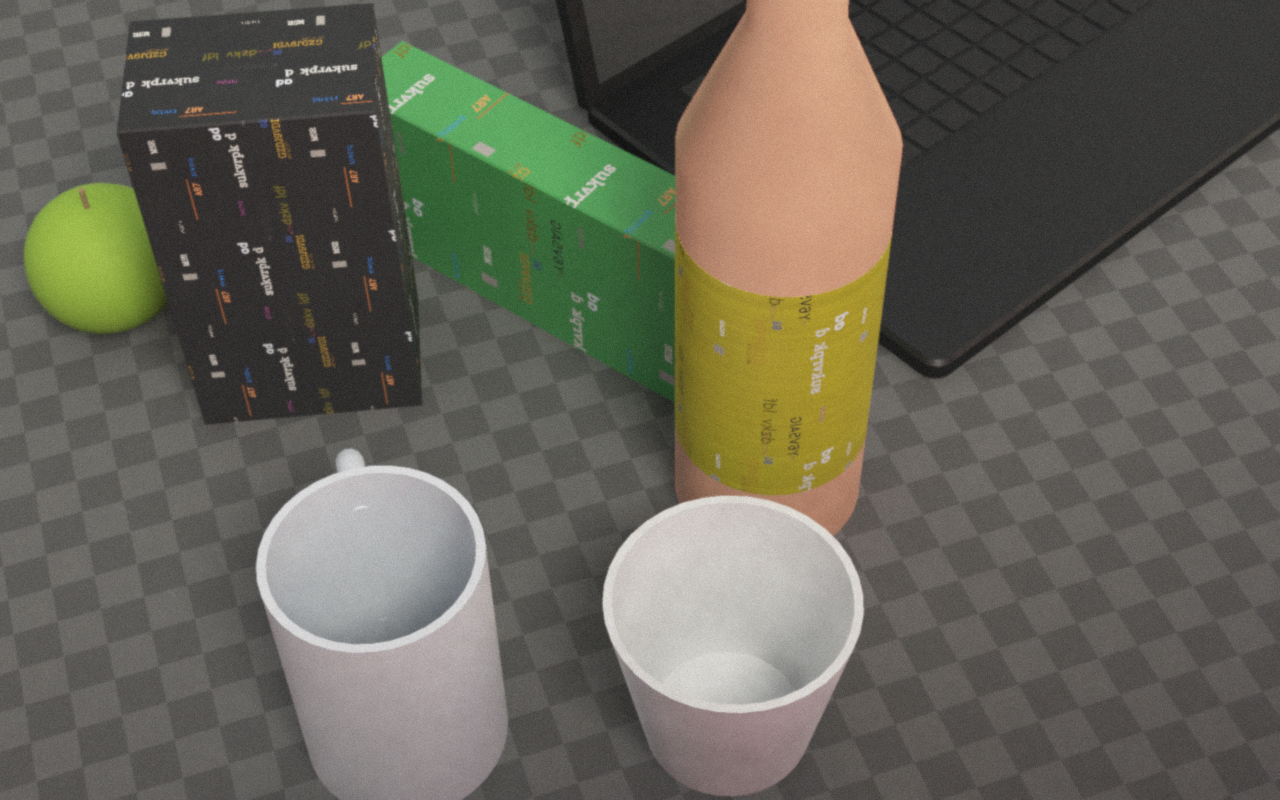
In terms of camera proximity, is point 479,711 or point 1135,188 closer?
point 479,711

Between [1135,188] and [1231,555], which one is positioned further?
[1135,188]

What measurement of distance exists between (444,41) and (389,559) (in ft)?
1.223

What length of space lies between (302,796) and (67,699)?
0.337 ft

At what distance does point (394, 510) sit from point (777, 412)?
0.465 feet

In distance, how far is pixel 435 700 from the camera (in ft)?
2.005

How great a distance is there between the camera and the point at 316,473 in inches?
30.11

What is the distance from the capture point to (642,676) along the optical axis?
0.605 m

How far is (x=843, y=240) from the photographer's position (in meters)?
0.605

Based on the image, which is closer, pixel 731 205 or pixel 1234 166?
pixel 731 205

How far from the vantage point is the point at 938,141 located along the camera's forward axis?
0.873m

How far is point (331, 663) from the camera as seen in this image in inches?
23.08

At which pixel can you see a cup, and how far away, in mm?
(731, 636), 695 mm

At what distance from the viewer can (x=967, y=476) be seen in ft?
2.491

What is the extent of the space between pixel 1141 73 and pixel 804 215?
38.1cm

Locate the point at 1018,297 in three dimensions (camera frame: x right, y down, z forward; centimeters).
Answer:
(16.6, -4.5, 80.8)

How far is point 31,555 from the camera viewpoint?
74.0cm

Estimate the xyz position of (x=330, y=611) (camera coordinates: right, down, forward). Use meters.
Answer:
(-0.113, 0.077, 0.669)
